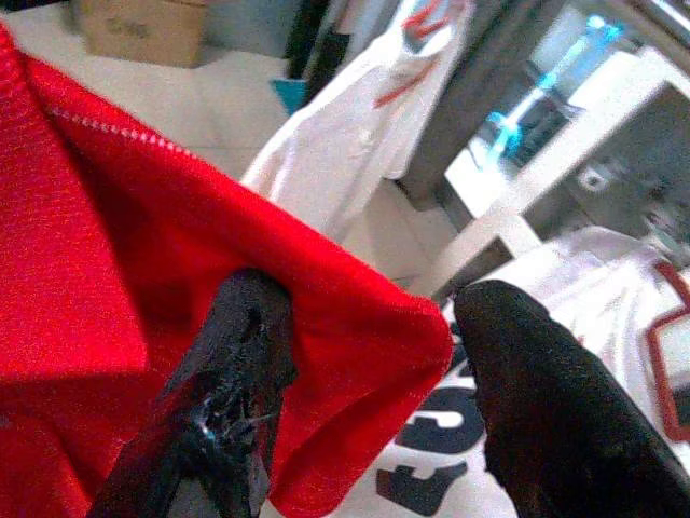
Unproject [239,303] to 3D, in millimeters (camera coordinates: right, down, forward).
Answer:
(-19, 9, 77)

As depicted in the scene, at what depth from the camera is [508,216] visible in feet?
2.938

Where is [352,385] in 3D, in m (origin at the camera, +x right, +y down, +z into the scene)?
(0.002, 0.032, 0.105)

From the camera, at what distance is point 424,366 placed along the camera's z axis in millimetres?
96

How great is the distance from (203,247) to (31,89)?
0.039 m

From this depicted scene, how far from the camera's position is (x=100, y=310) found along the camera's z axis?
0.093 m

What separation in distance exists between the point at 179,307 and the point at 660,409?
0.287m

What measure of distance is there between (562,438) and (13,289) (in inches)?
3.95

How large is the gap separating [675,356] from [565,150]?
61.5cm

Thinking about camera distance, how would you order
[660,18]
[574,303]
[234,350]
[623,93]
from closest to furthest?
[234,350] → [660,18] → [574,303] → [623,93]

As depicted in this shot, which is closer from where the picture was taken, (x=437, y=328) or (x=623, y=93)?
(x=437, y=328)

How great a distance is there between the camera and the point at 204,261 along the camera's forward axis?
0.312 ft

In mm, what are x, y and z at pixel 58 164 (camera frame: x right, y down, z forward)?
(-50, -16, 76)

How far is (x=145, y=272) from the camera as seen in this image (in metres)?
0.097

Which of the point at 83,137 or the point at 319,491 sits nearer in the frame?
the point at 83,137

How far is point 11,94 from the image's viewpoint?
0.220ft

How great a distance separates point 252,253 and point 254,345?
21 millimetres

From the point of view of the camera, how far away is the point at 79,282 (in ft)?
0.290

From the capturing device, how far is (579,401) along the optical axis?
0.204 feet

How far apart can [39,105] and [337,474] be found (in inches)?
4.22

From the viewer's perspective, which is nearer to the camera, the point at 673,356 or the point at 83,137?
the point at 83,137

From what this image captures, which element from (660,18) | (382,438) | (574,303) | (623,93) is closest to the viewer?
(382,438)

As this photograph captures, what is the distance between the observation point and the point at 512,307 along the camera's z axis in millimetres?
83
